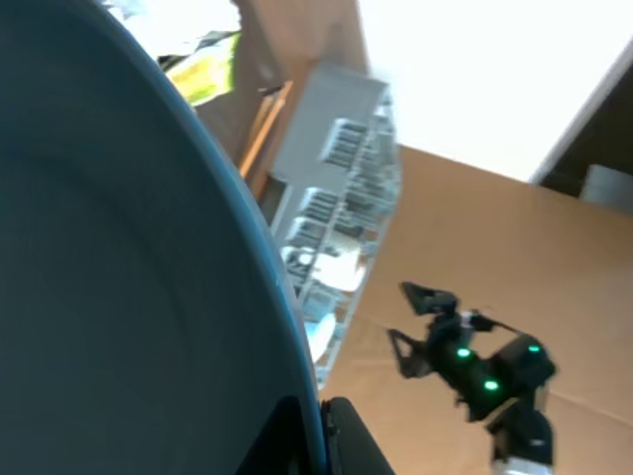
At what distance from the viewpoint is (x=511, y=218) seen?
3.710 feet

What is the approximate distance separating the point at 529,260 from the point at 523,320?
0.133 meters

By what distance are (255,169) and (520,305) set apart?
736 millimetres

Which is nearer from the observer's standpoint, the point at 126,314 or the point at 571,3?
the point at 126,314

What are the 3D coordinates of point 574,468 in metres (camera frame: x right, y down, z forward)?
(0.514, 0.460, 0.999)

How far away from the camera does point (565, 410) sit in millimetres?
1023

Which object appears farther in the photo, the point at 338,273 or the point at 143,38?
the point at 338,273

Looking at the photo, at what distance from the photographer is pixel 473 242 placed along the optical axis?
1127 millimetres

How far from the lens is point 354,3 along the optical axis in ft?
2.386

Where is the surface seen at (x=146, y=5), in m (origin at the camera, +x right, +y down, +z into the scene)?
(-0.100, -0.136, 0.294)

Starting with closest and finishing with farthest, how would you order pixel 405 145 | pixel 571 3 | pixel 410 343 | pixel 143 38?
pixel 143 38 < pixel 571 3 < pixel 410 343 < pixel 405 145

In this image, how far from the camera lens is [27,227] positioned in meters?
0.130

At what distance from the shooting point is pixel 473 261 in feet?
3.665

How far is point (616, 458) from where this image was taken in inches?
39.07

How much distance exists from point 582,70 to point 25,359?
80.5cm

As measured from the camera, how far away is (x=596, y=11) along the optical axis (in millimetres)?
613

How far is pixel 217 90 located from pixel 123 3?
0.463ft

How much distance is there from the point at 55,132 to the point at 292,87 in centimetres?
53.2

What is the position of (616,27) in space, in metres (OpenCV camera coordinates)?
(0.372, -0.260, 0.628)

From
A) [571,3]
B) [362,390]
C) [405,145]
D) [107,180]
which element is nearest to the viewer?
[107,180]

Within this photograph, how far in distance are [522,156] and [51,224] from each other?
1.059 metres

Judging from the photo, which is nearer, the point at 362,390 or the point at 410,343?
the point at 410,343

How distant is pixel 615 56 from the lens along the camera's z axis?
26.79 inches
